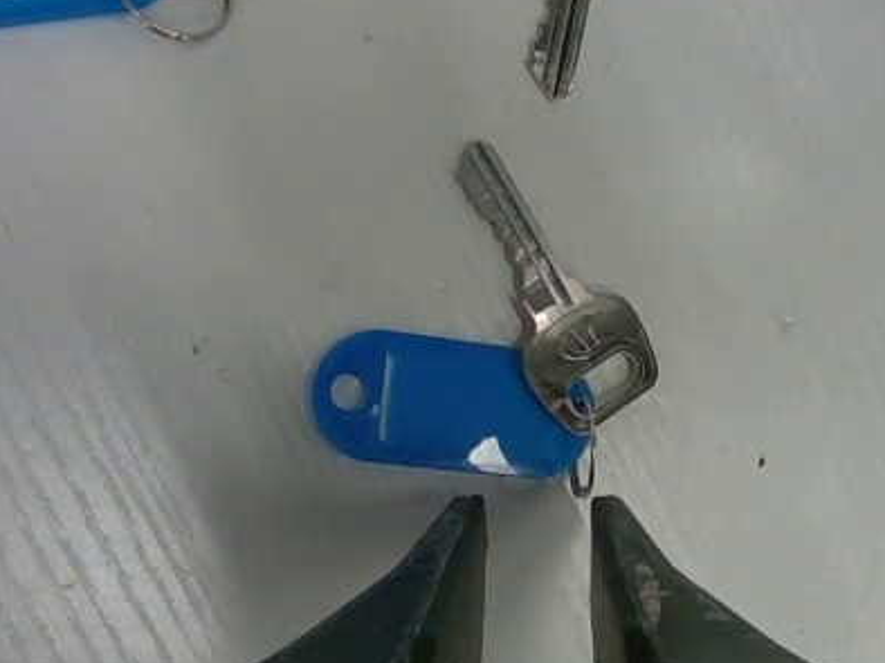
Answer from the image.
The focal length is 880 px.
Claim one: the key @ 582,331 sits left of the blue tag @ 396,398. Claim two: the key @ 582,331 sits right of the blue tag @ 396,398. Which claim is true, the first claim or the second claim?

The second claim

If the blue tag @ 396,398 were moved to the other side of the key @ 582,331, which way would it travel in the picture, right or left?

Right

